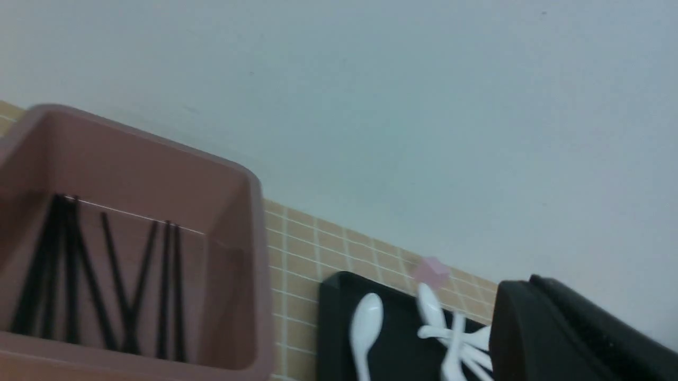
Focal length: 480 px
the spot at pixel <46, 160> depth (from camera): 18.1 in
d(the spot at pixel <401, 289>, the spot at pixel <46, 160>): 17.9 in
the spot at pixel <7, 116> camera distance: 21.9 in
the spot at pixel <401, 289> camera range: 26.5 in
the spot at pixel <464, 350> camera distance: 22.4 in
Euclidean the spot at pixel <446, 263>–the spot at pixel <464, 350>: 9.4 in
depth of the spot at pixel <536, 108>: 25.7 in
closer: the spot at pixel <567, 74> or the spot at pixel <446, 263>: the spot at pixel <567, 74>
